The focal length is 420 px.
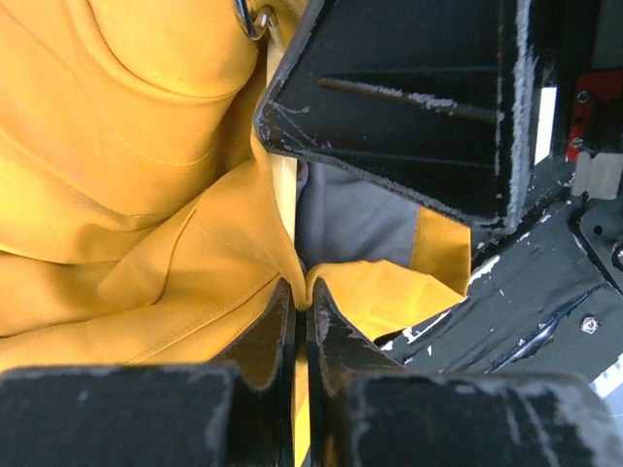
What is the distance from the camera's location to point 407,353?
0.28 meters

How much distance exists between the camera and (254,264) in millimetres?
213

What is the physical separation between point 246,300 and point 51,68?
0.529 feet

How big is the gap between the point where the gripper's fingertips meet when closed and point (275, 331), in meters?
0.06

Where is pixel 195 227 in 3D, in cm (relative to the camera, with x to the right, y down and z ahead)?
(-6.3, -0.3, 22.6)

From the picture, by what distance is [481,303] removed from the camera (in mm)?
282

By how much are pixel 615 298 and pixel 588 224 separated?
5.7cm

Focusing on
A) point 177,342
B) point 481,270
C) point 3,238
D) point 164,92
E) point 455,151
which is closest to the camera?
point 455,151

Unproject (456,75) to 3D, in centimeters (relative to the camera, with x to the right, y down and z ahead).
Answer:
(2.9, -3.1, 8.3)

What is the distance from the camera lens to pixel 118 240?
0.25m

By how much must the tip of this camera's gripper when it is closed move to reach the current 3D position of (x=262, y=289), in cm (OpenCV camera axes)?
(-2.2, 0.9, 6.2)

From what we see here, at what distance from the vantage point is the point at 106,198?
9.53 inches

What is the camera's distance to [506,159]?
7.8cm

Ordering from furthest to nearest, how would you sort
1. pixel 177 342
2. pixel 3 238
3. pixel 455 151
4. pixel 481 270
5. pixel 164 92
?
pixel 481 270 > pixel 3 238 > pixel 177 342 > pixel 164 92 > pixel 455 151

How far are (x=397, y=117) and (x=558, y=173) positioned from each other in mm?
246

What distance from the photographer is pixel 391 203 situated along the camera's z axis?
0.807 feet

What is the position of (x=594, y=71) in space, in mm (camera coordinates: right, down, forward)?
(52, -30, 77)

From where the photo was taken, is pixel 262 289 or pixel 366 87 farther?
pixel 262 289

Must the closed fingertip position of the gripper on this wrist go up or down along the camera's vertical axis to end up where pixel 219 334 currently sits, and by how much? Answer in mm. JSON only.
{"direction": "down", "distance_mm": 32}

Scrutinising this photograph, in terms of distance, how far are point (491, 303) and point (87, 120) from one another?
0.890 feet

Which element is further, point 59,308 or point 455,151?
point 59,308

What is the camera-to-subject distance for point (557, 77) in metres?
0.08

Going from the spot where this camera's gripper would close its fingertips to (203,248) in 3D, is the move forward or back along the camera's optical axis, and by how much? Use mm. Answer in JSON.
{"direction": "forward", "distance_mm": 75}

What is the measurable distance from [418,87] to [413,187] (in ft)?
0.07

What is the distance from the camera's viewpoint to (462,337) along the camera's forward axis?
0.923 feet

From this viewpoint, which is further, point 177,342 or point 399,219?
point 399,219
